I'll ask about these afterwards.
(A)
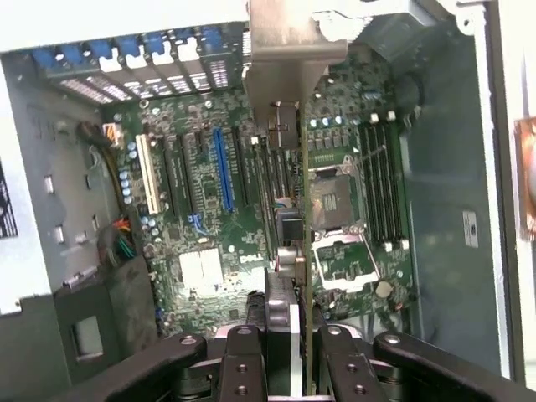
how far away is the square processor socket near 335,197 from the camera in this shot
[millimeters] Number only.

384

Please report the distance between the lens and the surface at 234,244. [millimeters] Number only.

382

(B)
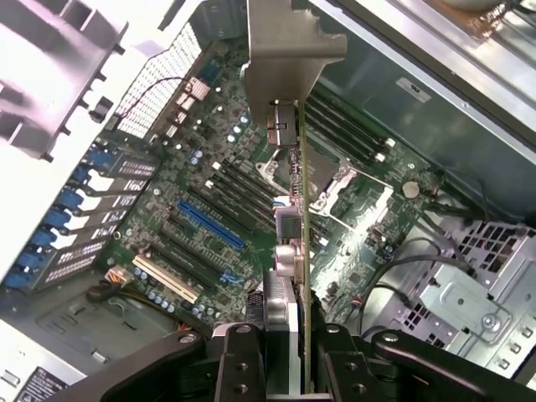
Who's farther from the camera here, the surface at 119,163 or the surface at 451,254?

surface at 451,254

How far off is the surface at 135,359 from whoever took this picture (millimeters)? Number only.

89

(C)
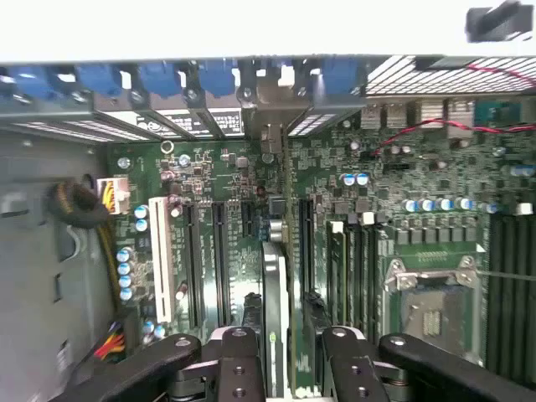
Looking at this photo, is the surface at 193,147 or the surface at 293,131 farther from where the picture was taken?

surface at 193,147

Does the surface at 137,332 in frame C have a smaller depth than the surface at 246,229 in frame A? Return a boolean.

true

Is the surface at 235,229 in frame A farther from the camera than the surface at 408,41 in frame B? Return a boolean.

true

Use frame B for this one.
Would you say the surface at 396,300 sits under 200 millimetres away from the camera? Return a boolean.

false

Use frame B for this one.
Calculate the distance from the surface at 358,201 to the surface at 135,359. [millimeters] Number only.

335

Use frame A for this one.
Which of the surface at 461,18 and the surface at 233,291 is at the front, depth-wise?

surface at 461,18

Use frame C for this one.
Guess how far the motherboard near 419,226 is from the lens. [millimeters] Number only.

244

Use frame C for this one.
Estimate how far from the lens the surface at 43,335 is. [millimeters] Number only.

163

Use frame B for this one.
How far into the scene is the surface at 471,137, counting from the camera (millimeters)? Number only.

269

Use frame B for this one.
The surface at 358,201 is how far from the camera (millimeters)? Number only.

389

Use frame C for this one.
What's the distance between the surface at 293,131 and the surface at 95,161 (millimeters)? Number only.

136

